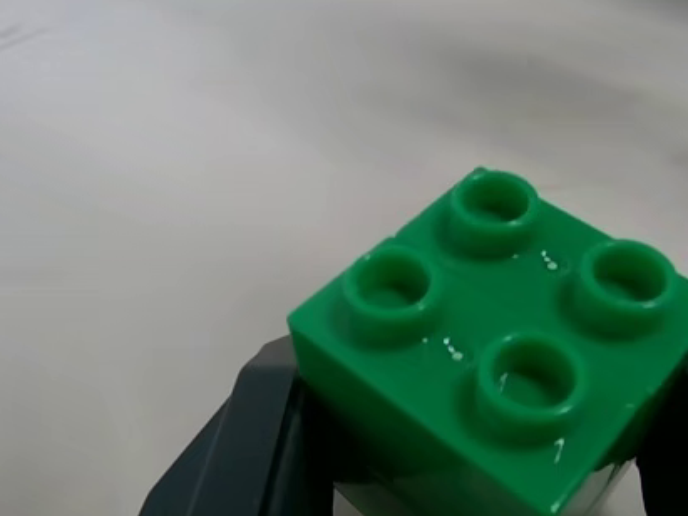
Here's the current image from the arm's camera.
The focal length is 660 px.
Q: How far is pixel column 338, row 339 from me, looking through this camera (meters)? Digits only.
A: 0.072
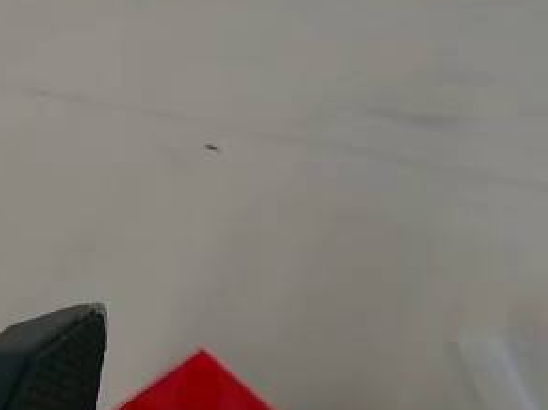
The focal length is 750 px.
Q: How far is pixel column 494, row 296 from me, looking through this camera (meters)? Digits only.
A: 0.218
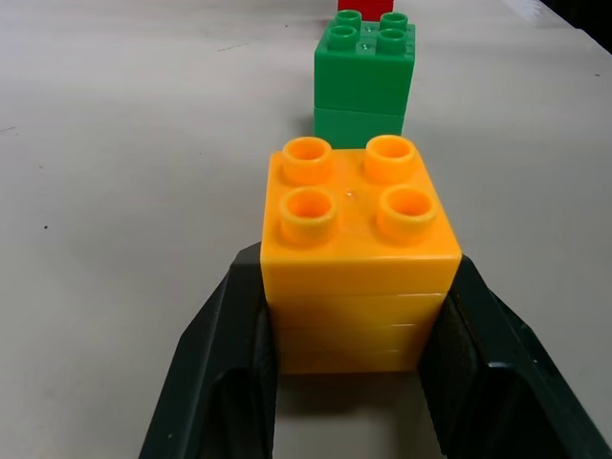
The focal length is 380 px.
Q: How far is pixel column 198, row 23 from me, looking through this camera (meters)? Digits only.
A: 0.271
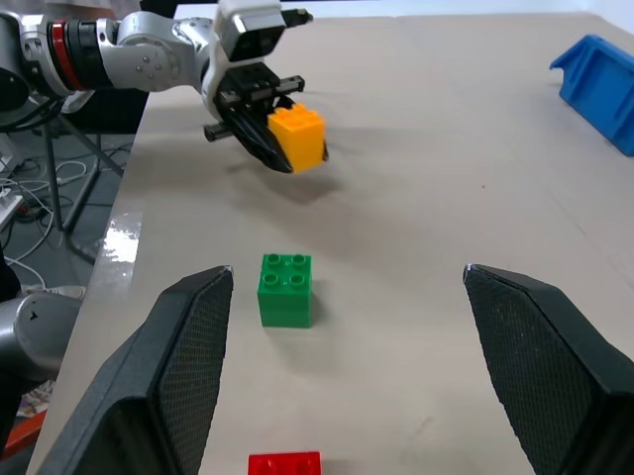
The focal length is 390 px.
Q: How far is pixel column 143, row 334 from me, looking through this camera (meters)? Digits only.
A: 0.066
